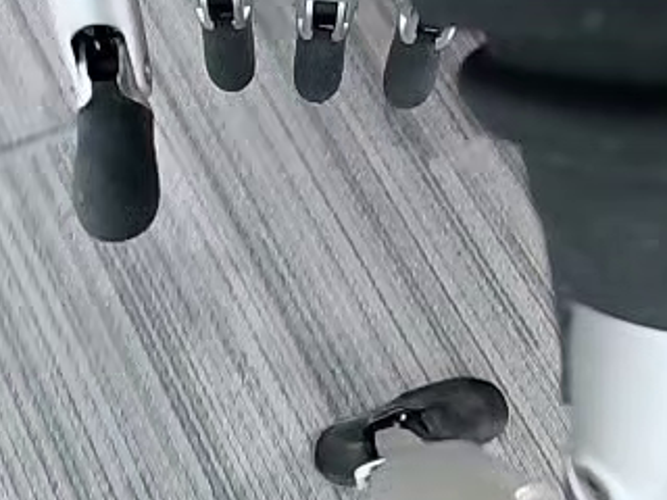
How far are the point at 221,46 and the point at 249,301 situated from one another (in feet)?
1.306

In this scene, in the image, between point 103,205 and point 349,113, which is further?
point 349,113

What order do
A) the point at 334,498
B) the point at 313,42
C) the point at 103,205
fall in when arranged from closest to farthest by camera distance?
the point at 103,205 → the point at 313,42 → the point at 334,498

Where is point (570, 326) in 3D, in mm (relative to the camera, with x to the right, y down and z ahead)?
(25, 8, 73)

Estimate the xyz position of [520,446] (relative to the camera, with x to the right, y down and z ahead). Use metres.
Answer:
(0.159, 0.170, 0.578)

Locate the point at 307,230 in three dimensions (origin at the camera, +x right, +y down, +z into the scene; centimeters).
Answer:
(-2.4, -1.8, 59.1)

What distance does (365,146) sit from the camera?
62.3 centimetres

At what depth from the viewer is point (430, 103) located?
0.649 m

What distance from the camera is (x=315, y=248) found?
588mm

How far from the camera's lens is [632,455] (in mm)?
72

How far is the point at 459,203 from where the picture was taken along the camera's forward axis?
24.65 inches

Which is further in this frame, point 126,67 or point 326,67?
point 326,67

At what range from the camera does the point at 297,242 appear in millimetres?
586

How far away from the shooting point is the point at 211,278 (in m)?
0.563

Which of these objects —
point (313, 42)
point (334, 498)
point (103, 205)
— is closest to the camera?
point (103, 205)

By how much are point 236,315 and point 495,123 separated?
1.664 ft

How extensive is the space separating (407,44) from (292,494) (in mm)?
456

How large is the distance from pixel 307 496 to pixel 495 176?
0.343 metres

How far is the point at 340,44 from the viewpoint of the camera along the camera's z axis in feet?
0.601

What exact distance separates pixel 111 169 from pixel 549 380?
553 millimetres

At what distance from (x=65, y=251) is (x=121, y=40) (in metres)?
0.467

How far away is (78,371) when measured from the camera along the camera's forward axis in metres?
0.520

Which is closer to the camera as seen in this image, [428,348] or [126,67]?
[126,67]
